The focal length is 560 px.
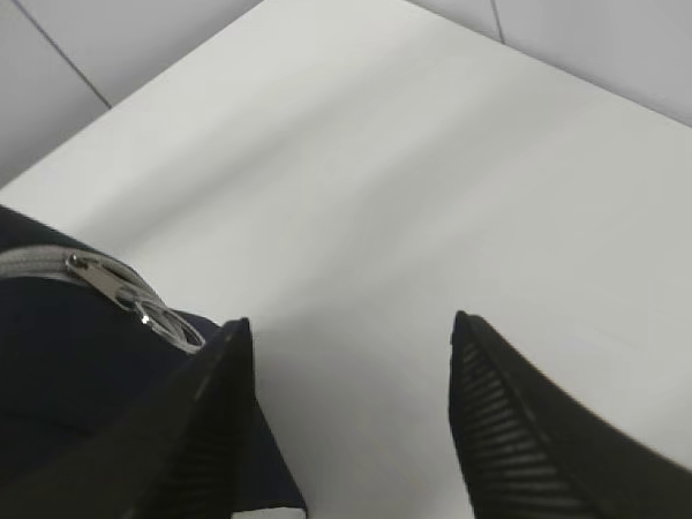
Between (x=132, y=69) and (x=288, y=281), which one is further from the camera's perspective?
(x=132, y=69)

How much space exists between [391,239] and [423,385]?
0.116m

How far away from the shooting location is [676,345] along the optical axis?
9.78 inches

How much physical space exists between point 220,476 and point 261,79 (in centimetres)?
58.7

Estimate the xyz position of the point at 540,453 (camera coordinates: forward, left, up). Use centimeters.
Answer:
(7.2, -2.5, -2.4)

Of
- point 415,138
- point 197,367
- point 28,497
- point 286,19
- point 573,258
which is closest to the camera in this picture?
point 28,497

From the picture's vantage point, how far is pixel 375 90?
507mm

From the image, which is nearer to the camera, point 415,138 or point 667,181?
point 667,181

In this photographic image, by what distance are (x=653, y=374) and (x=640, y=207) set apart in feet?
0.339

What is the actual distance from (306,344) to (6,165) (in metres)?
0.684

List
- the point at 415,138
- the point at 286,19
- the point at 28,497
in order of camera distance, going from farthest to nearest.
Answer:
the point at 286,19
the point at 415,138
the point at 28,497

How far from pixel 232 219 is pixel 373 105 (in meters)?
0.158

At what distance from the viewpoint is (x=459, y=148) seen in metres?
0.403

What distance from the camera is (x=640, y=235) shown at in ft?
0.963

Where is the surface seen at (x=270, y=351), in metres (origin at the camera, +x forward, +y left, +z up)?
(0.352, 0.047, -0.056)

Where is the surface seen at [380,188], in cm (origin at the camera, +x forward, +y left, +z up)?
(41.2, -2.5, 5.2)

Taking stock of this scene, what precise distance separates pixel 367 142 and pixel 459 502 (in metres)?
0.294

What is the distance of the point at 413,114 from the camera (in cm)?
45.5

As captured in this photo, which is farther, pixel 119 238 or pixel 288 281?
pixel 119 238

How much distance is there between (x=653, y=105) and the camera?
1.201 feet

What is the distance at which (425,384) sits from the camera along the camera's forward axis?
0.938ft

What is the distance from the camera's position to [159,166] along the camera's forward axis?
59.5 cm

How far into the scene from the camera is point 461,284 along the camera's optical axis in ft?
1.057
